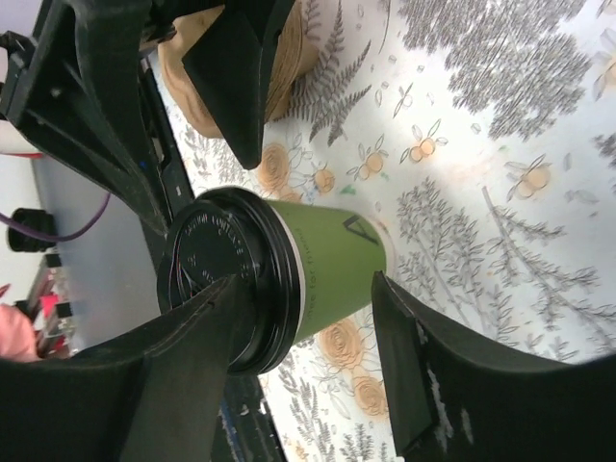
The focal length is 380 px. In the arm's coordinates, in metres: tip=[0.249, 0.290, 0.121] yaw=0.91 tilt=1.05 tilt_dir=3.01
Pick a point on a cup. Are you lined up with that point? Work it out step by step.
Cup: at (306, 259)
Going straight down, the gripper lands at: (305, 283)
Error right in the image ≈ -0.007 m
Error up in the image ≈ 0.009 m
Image right, in the arm's axes = (cos(yaw), sin(yaw)) = (cos(0.91), sin(0.91)) = (0.614, 0.790)
Image up, in the arm's axes = (-sin(yaw), cos(yaw)) = (-0.790, 0.614)
Move = error right × image right + error up × image up = -0.007 × (0.614, 0.790) + 0.009 × (-0.790, 0.614) = (-0.011, 0.000) m
Goal = tip + move = (0.249, 0.290) + (-0.011, 0.000) = (0.238, 0.290) m
Distance to move = √((-0.011)² + 0.000²) = 0.011 m
Lined up (within 0.02 m)? 0.011 < 0.02, so yes
